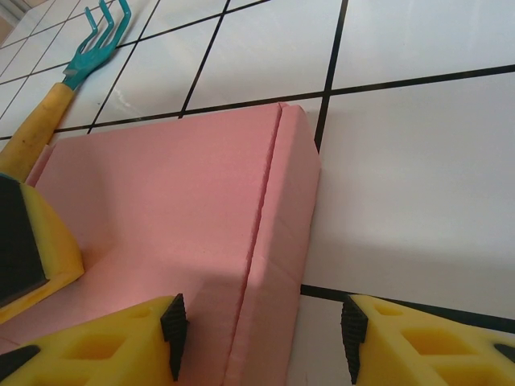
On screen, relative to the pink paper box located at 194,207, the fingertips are lower.
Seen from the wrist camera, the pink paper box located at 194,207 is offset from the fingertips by 2.4 centimetres to the left.
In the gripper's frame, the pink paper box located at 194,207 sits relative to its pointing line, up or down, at 1.9 centimetres up.
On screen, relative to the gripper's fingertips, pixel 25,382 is lower.
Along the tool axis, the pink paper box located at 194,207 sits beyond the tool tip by 3.0 centimetres.
